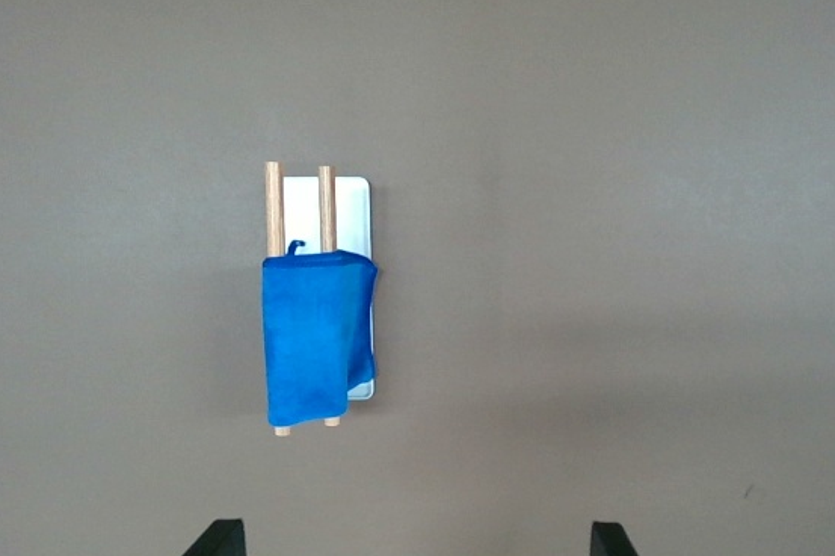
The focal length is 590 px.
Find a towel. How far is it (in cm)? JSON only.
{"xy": [314, 337], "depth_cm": 52.8}
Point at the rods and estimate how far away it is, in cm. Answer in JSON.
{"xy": [274, 194], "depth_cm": 49.5}
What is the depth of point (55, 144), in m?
0.607
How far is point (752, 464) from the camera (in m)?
0.699
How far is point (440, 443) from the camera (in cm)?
67.3
